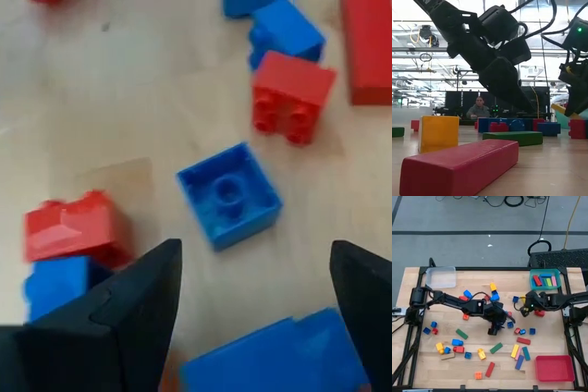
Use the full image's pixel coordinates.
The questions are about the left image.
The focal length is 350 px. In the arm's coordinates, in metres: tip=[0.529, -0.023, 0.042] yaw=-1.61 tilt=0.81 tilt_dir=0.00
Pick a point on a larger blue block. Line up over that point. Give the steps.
Larger blue block: pixel (272, 354)
Going straight down, the gripper lands at: (255, 288)
Gap right in the image ≈ 0.003 m
Gap up in the image ≈ -0.026 m
Image right, in the arm's axes = (cos(yaw), sin(yaw)) = (cos(-1.61), sin(-1.61)) = (-0.039, -0.999)
Image up, in the arm's axes = (-sin(yaw), cos(yaw)) = (0.999, -0.039)
Move = gap right × image right + gap up × image up = 0.003 × (-0.039, -0.999) + (-0.026) × (0.999, -0.039) = (-0.026, -0.002) m
New position = tip + move = (0.529, -0.023) + (-0.026, -0.002) = (0.503, -0.025) m
Distance to move = √((-0.026)² + (-0.002)²) = 0.026 m
Lined up already (within 0.02 m)? 0.026 ≥ 0.02, so no
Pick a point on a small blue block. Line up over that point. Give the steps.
Small blue block: pixel (229, 196)
Going straight down, the gripper lands at: (255, 288)
Gap right in the image ≈ -0.010 m
Gap up in the image ≈ 0.034 m
Image right, in the arm's axes = (cos(yaw), sin(yaw)) = (cos(-1.61), sin(-1.61)) = (-0.039, -0.999)
Image up, in the arm's axes = (-sin(yaw), cos(yaw)) = (0.999, -0.039)
Move = gap right × image right + gap up × image up = -0.010 × (-0.039, -0.999) + 0.034 × (0.999, -0.039) = (0.034, 0.009) m
New position = tip + move = (0.529, -0.023) + (0.034, 0.009) = (0.563, -0.014) m
Distance to move = √(0.034² + 0.009²) = 0.035 m
Lined up already (within 0.02 m)? 0.035 ≥ 0.02, so no
